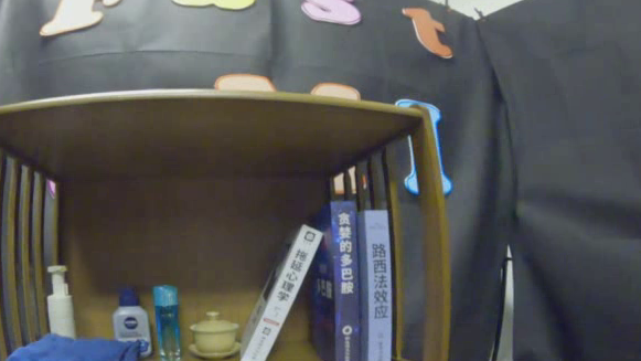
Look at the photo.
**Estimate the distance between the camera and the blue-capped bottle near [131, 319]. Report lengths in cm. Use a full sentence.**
The range from the camera to the blue-capped bottle near [131, 319] is 49 cm.

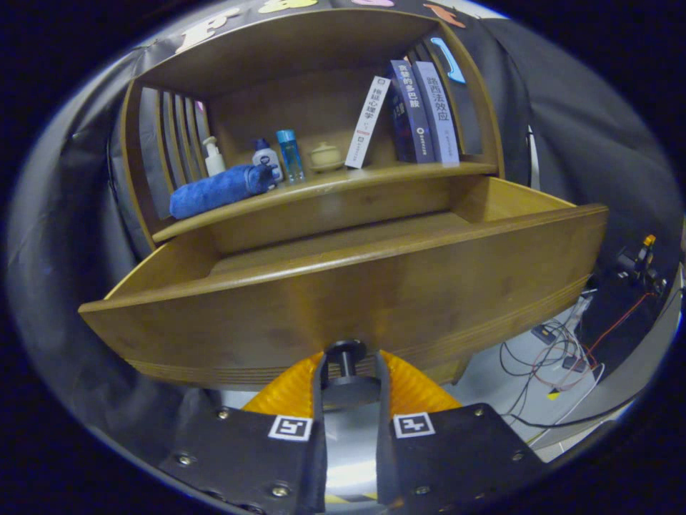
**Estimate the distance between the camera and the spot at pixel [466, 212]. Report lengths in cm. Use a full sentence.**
The range from the camera to the spot at pixel [466, 212] is 37 cm.

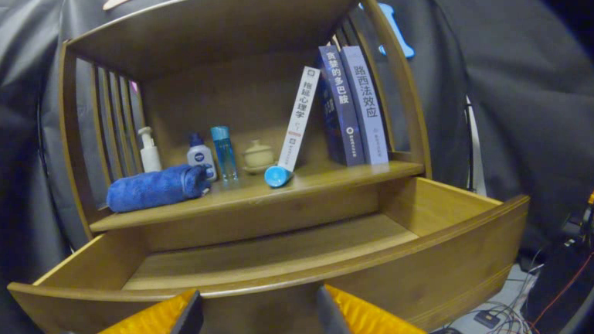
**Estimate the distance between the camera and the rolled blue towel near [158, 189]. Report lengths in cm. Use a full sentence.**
The range from the camera to the rolled blue towel near [158, 189] is 36 cm.

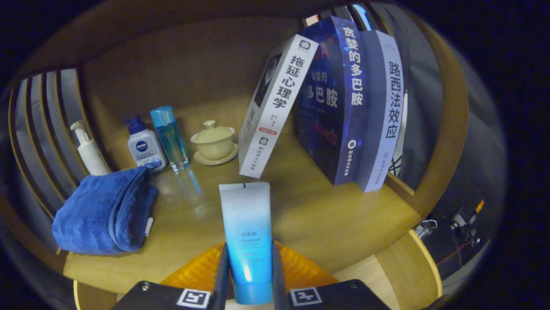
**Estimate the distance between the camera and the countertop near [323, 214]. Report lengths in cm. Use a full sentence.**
The range from the camera to the countertop near [323, 214] is 20 cm.

